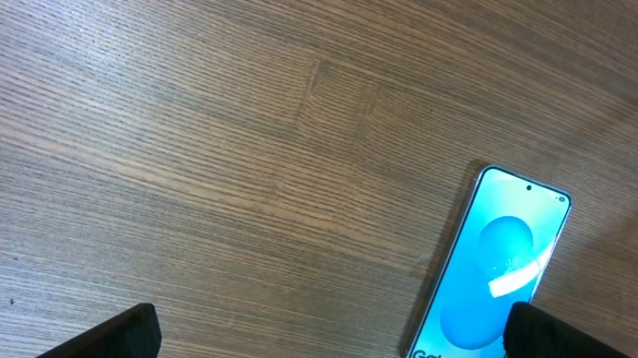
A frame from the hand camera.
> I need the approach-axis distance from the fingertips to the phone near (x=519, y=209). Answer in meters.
approx. 0.134 meters
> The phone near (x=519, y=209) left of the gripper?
no
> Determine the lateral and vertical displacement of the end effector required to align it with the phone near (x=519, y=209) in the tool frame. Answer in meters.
right 0.122 meters, down 0.036 meters
